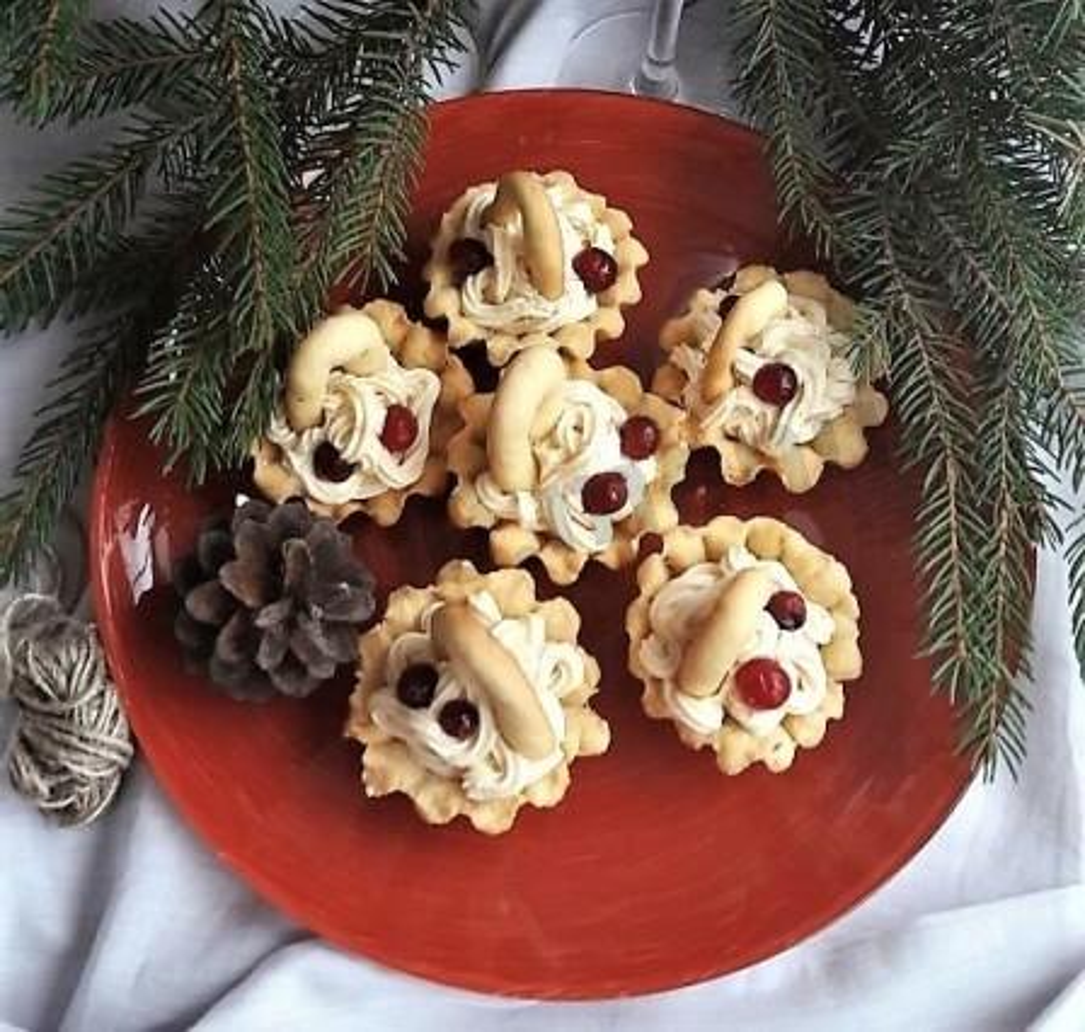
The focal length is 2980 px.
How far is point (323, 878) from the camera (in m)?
0.878
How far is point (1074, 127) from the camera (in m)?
0.849
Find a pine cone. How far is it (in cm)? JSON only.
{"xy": [272, 602], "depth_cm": 85.9}
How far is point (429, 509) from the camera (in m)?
0.912
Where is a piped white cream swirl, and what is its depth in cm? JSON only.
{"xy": [485, 742], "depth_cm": 85.5}
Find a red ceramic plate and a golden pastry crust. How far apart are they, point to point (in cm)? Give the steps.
Red ceramic plate: at (630, 805), depth ≈ 89.2 cm
Golden pastry crust: at (398, 757), depth ≈ 87.0 cm
Difference in the image plane ≈ 7.0 cm
Depth difference = 89.2 − 87.0 = 2.2 cm
Distance = √(difference in the image plane² + depth difference²) = √(7.0² + 2.2²) = 7.3 cm
